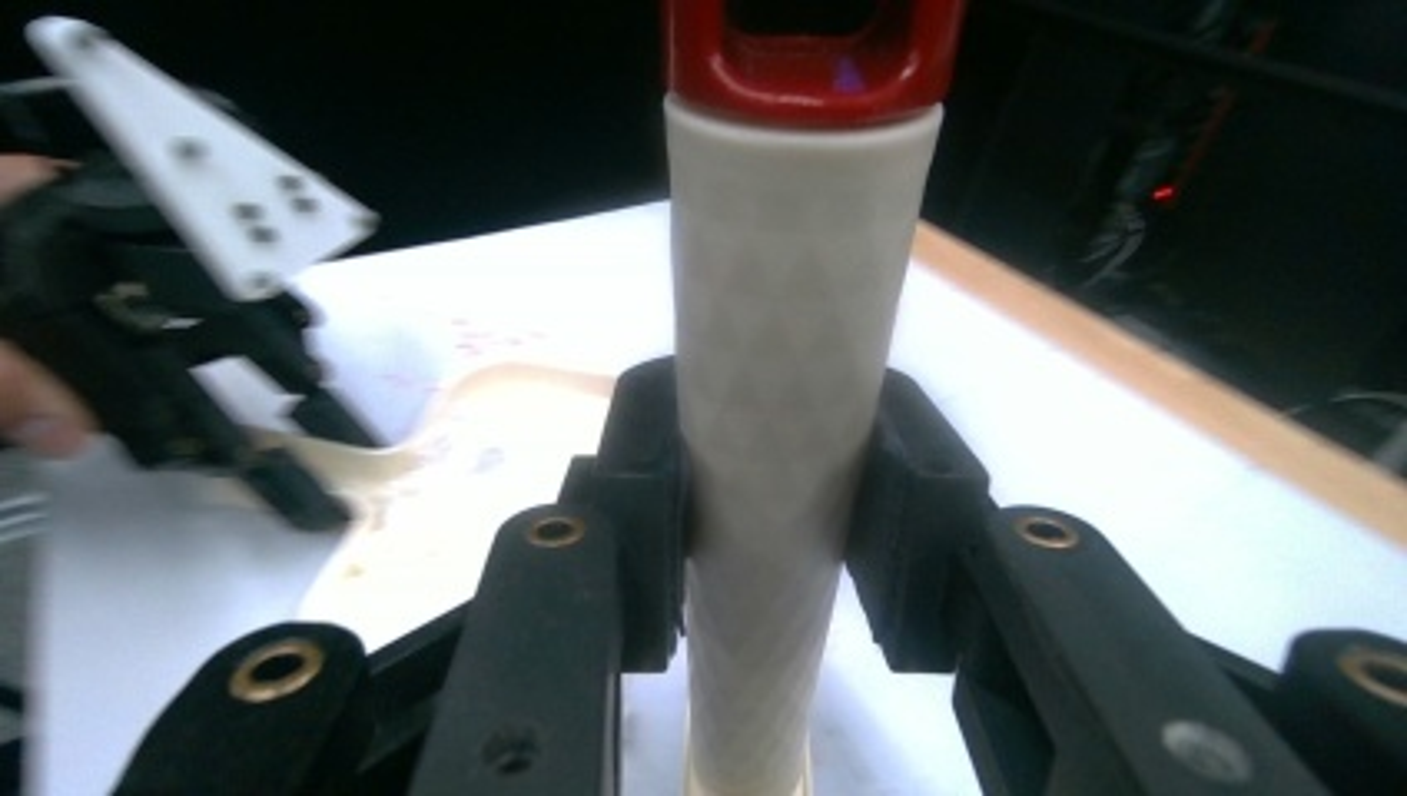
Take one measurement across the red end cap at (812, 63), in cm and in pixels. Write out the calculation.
True span ≈ 2.4 cm
Edge pixels: (668, 63), (950, 63)
Span in the image = 950 - 668 = 282 px
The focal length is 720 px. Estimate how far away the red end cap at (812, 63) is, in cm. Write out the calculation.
Distance from the camera = focal length · true span / span in the image = 720 · 2.4 / 282 = 6.1 cm
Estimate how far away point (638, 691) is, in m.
0.241
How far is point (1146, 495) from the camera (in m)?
0.344
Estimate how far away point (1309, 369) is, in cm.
147.4
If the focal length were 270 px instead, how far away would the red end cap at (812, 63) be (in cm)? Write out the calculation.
Distance from the camera = focal length · true span / span in the image = 270 · 2.4 / 282 = 2.3 cm
